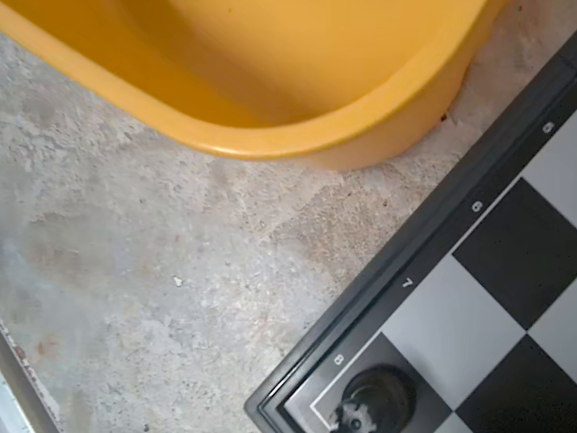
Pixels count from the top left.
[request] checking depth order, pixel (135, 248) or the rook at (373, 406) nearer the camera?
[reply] The rook at (373, 406) sits closer.
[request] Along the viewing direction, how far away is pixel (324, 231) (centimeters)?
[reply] I'd estimate 17.4 centimeters.
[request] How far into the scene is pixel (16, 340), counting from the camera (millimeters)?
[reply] Approximately 214 millimeters.
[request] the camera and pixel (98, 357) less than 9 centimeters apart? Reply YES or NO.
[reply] NO
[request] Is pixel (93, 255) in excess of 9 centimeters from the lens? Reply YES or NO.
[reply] YES
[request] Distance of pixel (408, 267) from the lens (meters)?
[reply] Roughly 0.142 meters from the viewpoint.
